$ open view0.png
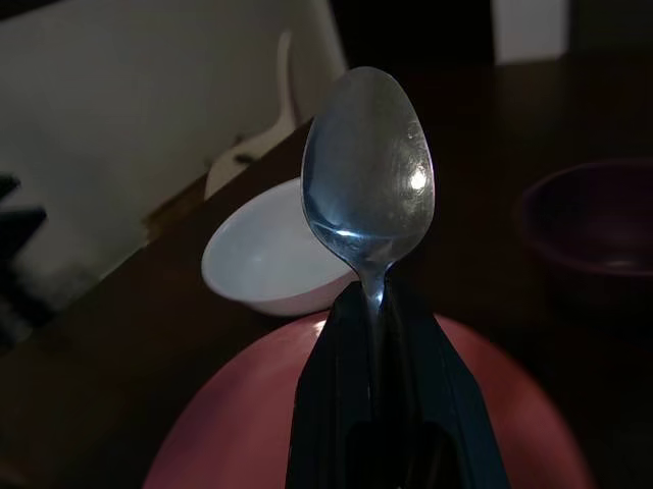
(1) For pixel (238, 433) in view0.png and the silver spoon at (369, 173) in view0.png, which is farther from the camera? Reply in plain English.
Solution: Of pixel (238, 433) in view0.png and the silver spoon at (369, 173) in view0.png, the one sitting further away is pixel (238, 433) in view0.png.
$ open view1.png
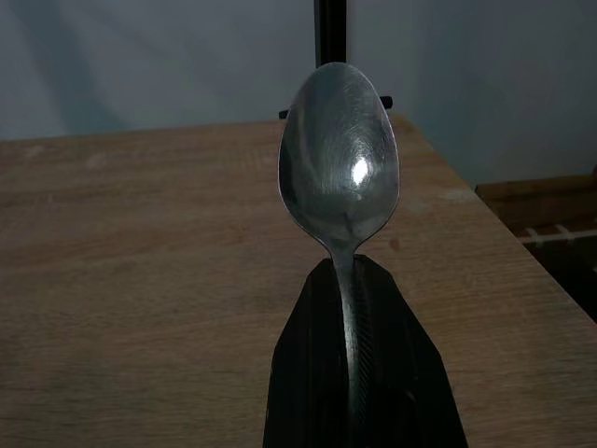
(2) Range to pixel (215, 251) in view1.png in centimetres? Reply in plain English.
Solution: Pixel (215, 251) in view1.png sits 25.8 centimetres from the camera.
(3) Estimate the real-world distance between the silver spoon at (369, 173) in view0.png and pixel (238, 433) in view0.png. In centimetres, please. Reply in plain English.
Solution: From the silver spoon at (369, 173) in view0.png to pixel (238, 433) in view0.png it is 16.6 centimetres.
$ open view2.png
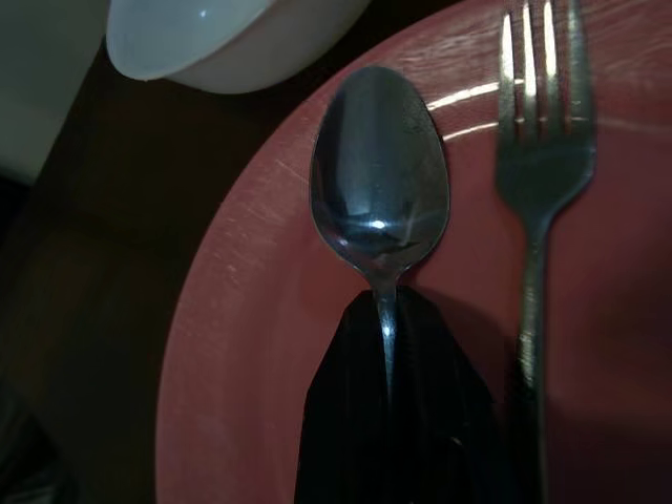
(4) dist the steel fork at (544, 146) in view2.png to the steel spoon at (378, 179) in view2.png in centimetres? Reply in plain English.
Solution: The distance of the steel fork at (544, 146) in view2.png from the steel spoon at (378, 179) in view2.png is about 3.9 centimetres.
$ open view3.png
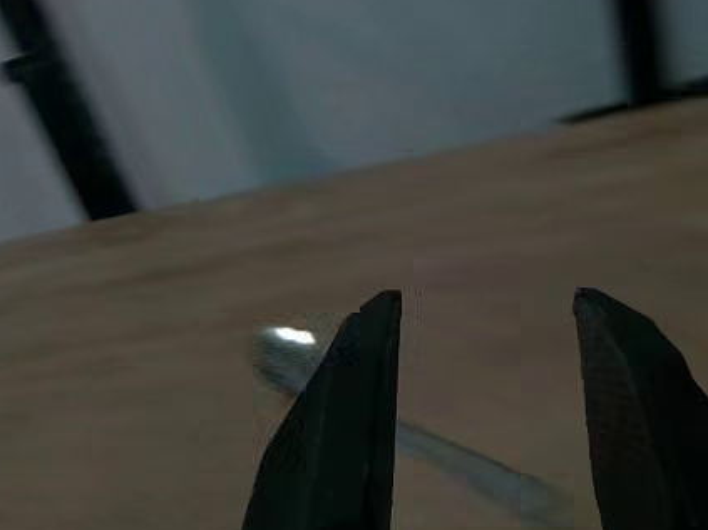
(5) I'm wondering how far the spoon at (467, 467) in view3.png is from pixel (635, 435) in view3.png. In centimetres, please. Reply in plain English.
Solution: The distance of pixel (635, 435) in view3.png from the spoon at (467, 467) in view3.png is about 17.2 centimetres.
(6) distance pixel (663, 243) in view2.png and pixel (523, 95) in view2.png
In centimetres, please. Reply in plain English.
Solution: In the real scene, pixel (663, 243) in view2.png and pixel (523, 95) in view2.png are separated by 4.4 centimetres, point to point.
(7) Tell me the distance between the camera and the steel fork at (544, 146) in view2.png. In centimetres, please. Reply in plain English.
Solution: The z-distance from the camera to the steel fork at (544, 146) in view2.png is 9.5 centimetres.
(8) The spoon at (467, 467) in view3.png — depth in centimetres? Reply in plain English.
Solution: The scene depth at the spoon at (467, 467) in view3.png is 24.0 centimetres.
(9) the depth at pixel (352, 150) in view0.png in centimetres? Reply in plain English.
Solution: The z-distance from the camera to pixel (352, 150) in view0.png is 12.5 centimetres.
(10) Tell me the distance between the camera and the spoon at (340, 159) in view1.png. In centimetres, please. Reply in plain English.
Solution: The spoon at (340, 159) in view1.png lies at roughly 12.2 centimetres from the camera.
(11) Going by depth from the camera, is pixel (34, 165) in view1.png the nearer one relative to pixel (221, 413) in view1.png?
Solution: no
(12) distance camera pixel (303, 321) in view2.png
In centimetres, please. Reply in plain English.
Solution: Along the camera's viewing axis, pixel (303, 321) in view2.png is 13.0 centimetres out.
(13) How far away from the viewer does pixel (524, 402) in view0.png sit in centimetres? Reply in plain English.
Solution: The scene depth at pixel (524, 402) in view0.png is 17.2 centimetres.
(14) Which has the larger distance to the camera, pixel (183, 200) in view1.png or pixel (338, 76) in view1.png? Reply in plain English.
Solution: Comparing pixel (338, 76) in view1.png and pixel (183, 200) in view1.png, the more distant object is pixel (183, 200) in view1.png.
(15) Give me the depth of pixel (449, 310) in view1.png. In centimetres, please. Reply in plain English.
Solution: Pixel (449, 310) in view1.png is at a depth of 21.0 centimetres.
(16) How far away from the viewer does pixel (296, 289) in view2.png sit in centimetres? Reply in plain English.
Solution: The camera sees pixel (296, 289) in view2.png at a depth of 12.9 centimetres.
